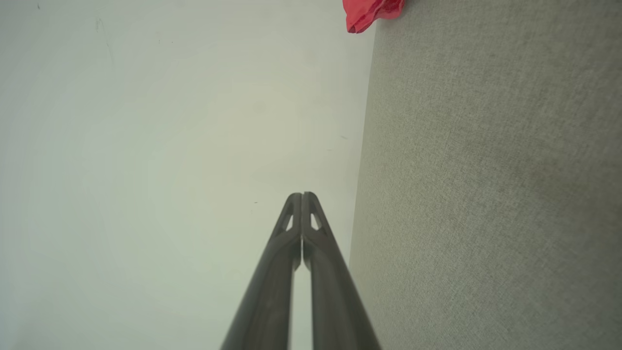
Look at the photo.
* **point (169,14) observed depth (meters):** 0.44
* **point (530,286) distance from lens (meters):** 0.13
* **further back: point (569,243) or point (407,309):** point (407,309)
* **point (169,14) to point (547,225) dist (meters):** 0.62
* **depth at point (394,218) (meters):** 0.28
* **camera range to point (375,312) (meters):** 0.36
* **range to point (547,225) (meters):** 0.12
